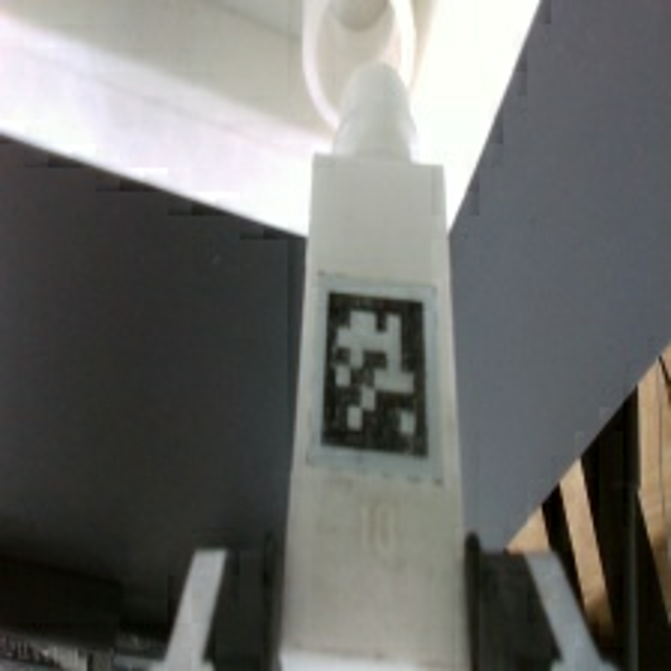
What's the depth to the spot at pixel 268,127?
approximately 15.6 centimeters

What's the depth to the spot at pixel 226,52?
approximately 15.8 centimeters

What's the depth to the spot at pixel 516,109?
approximately 18.5 centimeters

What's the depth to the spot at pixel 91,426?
approximately 28.9 centimeters

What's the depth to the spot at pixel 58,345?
approximately 25.3 centimeters

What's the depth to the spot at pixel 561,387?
approximately 27.2 centimeters

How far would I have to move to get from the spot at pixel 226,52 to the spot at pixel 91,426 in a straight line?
approximately 19.3 centimeters

